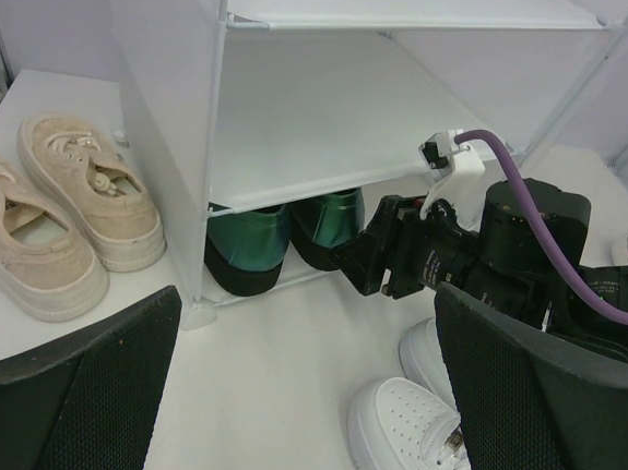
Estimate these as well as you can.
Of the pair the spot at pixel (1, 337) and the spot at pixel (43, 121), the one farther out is the spot at pixel (43, 121).
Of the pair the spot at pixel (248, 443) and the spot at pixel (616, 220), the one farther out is the spot at pixel (616, 220).
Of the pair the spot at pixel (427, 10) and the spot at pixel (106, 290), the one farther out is the spot at pixel (106, 290).
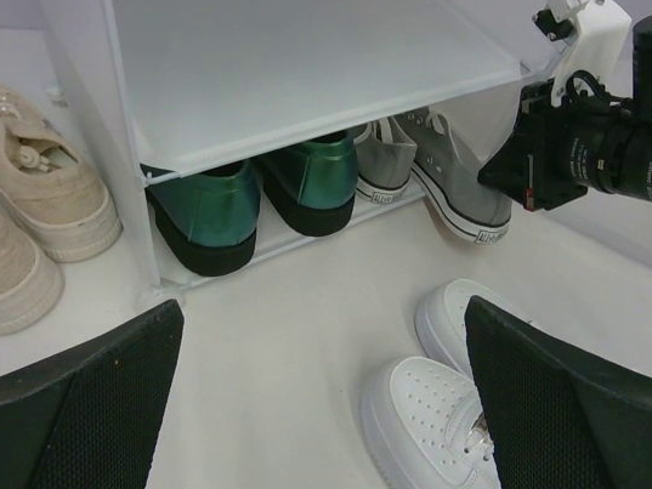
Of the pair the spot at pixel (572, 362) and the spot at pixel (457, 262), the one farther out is the spot at pixel (457, 262).
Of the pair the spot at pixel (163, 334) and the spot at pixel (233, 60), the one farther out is the spot at pixel (233, 60).
